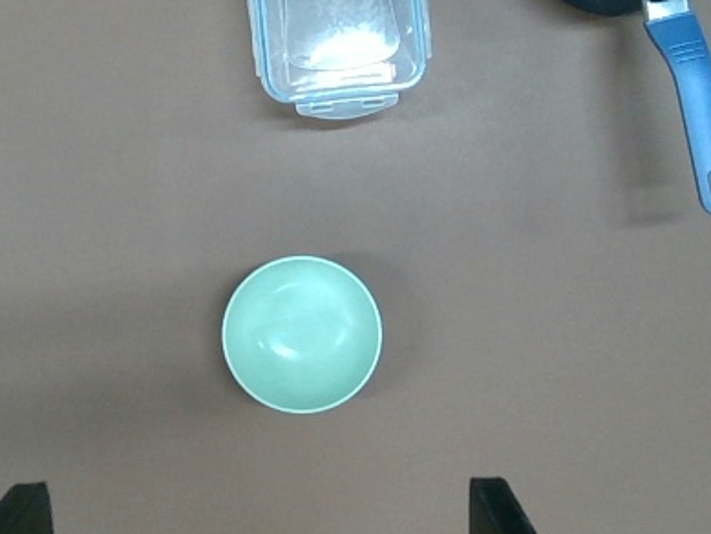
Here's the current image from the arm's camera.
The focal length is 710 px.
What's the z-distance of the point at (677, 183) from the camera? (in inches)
around 25.3in
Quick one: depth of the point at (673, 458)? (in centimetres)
around 67.3cm
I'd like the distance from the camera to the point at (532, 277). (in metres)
around 0.647m
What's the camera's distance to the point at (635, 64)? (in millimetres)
around 629mm
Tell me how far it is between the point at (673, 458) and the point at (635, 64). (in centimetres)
around 35.8cm
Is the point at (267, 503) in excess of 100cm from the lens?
no
